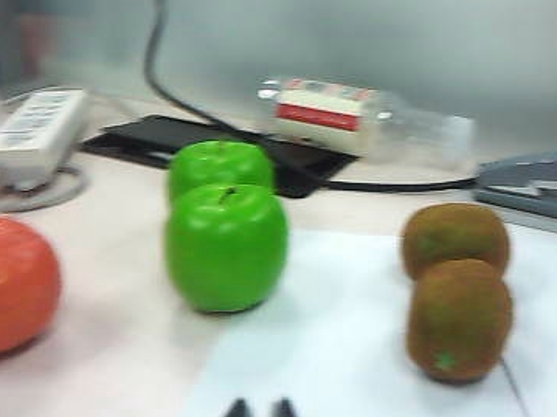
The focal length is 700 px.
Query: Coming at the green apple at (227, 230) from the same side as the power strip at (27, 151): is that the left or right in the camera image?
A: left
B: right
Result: A
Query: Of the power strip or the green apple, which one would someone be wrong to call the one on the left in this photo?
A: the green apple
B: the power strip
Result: A
